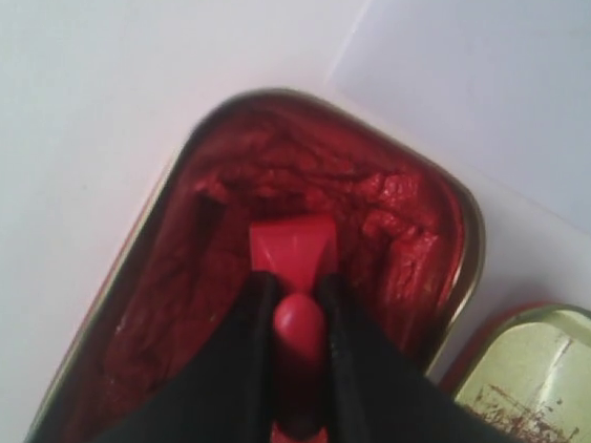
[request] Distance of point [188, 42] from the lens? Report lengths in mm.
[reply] around 115 mm
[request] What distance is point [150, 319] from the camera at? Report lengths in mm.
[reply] around 121 mm
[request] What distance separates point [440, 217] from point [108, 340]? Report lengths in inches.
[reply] around 3.2 in
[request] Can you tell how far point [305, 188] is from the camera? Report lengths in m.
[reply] around 0.118 m
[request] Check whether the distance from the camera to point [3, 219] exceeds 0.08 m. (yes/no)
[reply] yes
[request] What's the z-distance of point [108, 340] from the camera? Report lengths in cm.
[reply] around 12.2 cm
